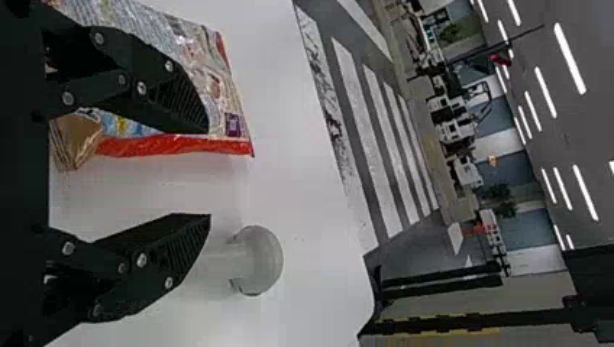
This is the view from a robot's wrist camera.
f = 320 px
**Is the spot at x=383, y=114 further back in the scene than the scanner located at x=261, y=262? Format: JSON**
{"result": true}

**Is the spot at x=446, y=77 further back in the scene than the spot at x=551, y=114? Format: JSON**
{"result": true}

**Is the spot at x=579, y=87 further back in the scene than the spot at x=524, y=282? Format: JSON**
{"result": true}

